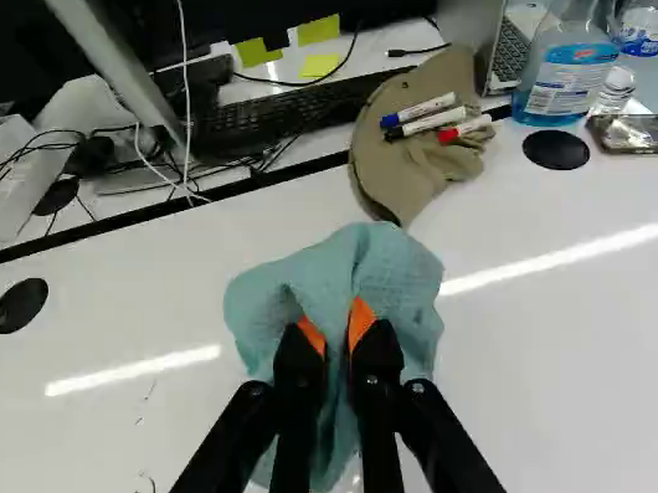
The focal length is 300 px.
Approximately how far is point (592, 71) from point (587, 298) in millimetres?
316

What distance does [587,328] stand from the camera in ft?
0.989

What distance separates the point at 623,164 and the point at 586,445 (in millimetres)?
390

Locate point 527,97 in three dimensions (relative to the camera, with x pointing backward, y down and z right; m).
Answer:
(-0.456, -0.228, 0.303)

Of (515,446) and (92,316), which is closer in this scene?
(515,446)

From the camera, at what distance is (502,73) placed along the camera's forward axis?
53.0 cm

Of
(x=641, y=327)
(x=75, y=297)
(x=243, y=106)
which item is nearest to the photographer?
(x=641, y=327)

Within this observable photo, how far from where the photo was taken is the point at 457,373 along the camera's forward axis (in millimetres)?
296

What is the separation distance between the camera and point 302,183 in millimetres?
485

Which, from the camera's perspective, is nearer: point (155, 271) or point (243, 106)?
point (155, 271)

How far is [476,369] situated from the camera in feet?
0.969

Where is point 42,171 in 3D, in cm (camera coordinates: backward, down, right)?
(-54.5, -13.6, -52.4)

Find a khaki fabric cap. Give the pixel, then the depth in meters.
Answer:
[384,171], 0.444 meters

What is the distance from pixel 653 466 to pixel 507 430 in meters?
0.121

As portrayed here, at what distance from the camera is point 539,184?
1.369ft

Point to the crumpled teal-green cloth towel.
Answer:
(353, 258)

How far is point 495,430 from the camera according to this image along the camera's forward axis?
0.263 meters

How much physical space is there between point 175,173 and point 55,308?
0.269m

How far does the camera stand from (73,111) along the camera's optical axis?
25.99 inches
